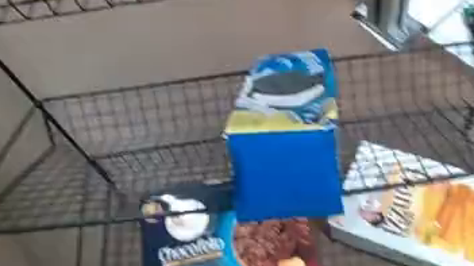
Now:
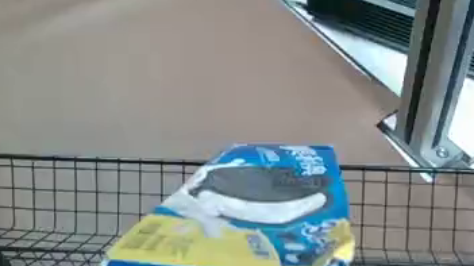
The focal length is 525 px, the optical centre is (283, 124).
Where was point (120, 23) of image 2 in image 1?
out of view
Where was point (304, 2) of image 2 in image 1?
out of view
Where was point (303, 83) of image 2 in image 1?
out of view
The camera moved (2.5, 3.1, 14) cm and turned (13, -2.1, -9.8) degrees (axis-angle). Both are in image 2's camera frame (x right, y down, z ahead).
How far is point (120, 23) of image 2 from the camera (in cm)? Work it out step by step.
Match in image 1: out of view, so can't triangulate
Depth by eye ≈ 68.3 cm
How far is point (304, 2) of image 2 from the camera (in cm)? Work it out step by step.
Match in image 1: out of view, so can't triangulate
Depth by eye ≈ 70.9 cm
